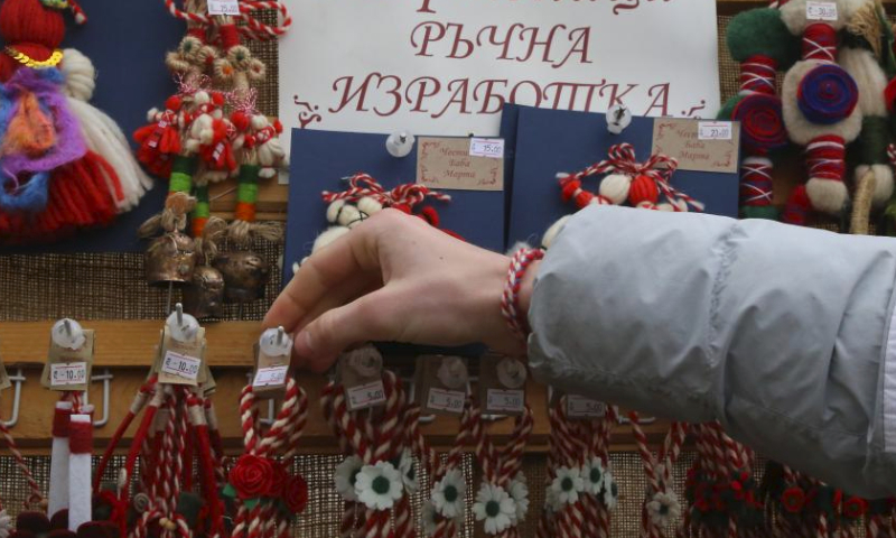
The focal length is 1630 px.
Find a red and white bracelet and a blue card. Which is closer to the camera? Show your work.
Red and white bracelet: at (514, 290), depth ≈ 94.7 cm
Blue card: at (582, 151), depth ≈ 118.9 cm
Comparison: 94.7 < 118.9
Closer to the camera: red and white bracelet
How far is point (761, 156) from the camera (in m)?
1.217
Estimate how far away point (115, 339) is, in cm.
112.3
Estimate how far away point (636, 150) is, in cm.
119.5
